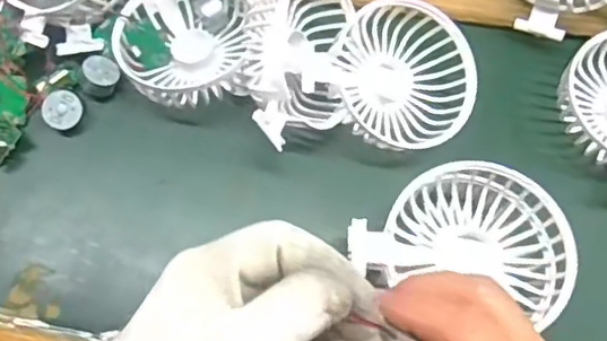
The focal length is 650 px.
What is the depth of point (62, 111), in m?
0.390
